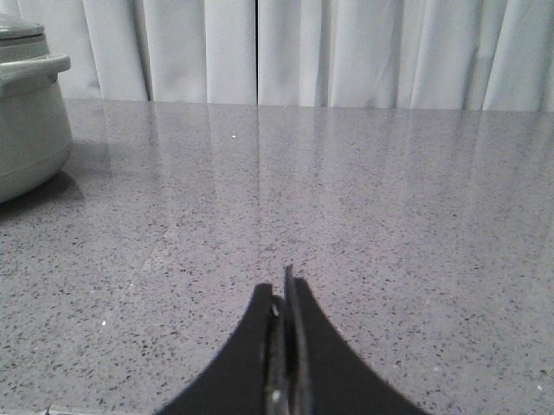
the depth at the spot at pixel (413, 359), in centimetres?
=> 21.9
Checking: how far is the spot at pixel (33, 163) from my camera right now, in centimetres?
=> 36.2
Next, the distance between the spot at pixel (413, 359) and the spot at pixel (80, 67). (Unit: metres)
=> 0.748
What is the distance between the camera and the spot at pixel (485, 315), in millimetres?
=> 251
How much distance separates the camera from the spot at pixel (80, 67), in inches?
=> 29.8
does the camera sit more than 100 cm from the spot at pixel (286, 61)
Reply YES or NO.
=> NO
